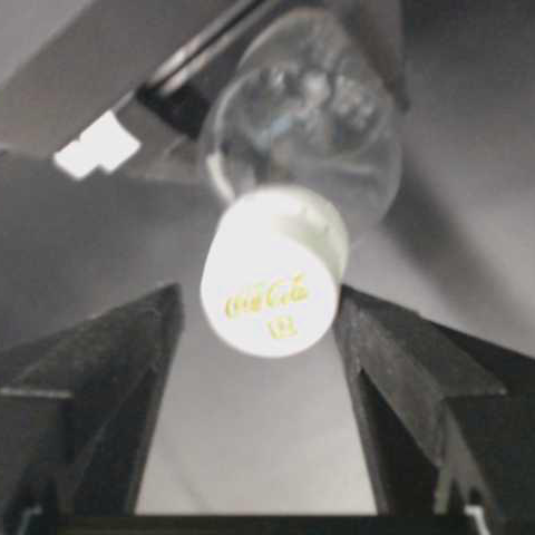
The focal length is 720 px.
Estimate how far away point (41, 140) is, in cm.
16.9
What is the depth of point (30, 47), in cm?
14.4
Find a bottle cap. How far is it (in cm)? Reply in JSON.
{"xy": [276, 262], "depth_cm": 17.2}
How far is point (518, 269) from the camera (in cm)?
37.1
